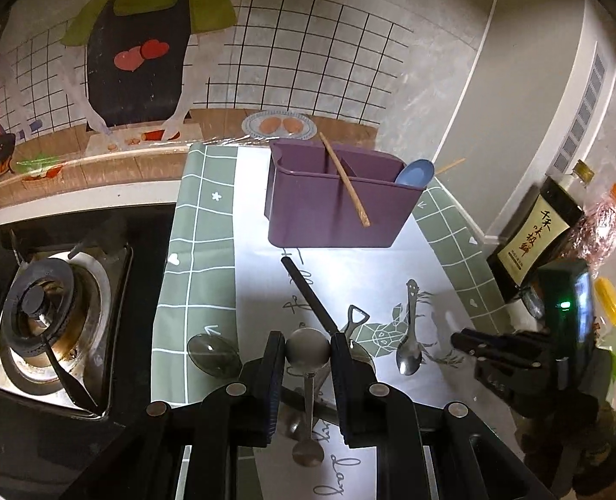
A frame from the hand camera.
Operator: Say whether the purple plastic utensil caddy at (330, 207) sits closer to the lens than the green checked table mat at (261, 473) does. Answer yes or no.
Robot: No
Operator: Say whether the blue spoon at (413, 172) sits closer to the lens than the metal ladle at (308, 348) does. Answer yes or no.
Robot: No
Operator: Say whether the spot at pixel (415, 376) sits closer to the lens than the spot at pixel (214, 160) does. Answer yes or no.
Robot: Yes
Operator: Say whether the spot at pixel (478, 335) sits closer to the lens than the spot at pixel (318, 346) does. Answer yes or no.
Robot: No
Operator: Say whether the spot at pixel (228, 358) sits closer to the lens than the spot at pixel (266, 423) does. Answer yes or no.
Robot: No
Operator: distance from camera to the spot at pixel (123, 382) (centimeters)? Just the number.
Robot: 16.3
